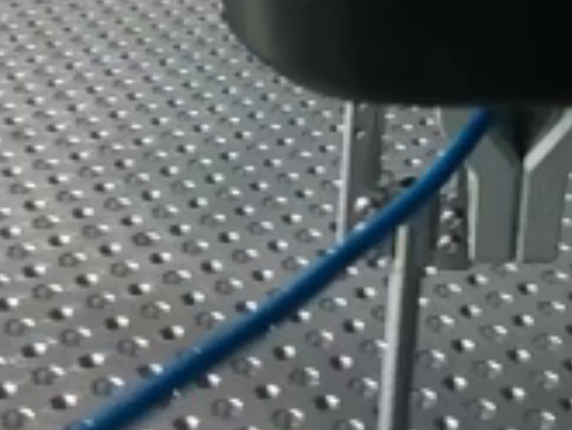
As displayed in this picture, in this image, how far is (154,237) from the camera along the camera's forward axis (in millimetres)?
428

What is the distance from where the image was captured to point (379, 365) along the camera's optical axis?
0.364 m

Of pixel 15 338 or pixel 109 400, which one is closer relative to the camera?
pixel 109 400

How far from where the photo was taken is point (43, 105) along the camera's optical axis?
514 millimetres

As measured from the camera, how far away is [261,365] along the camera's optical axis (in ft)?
1.195

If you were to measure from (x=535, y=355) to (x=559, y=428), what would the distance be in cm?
3.5

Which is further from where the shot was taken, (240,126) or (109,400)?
(240,126)

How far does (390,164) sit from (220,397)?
0.163 metres

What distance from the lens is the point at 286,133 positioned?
1.634ft

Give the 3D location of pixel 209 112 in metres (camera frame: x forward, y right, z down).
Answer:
(0.514, -0.036, -0.049)

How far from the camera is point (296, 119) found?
51.0cm

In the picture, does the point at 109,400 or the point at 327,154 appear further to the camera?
the point at 327,154

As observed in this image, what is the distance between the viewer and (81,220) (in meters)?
0.435

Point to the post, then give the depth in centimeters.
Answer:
(400, 397), 26.6 centimeters

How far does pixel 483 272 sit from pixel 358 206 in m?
0.184

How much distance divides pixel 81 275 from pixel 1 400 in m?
0.067

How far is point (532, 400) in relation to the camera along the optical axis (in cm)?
34.9

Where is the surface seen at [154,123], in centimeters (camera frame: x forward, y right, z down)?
(50.7, -6.1, -4.3)
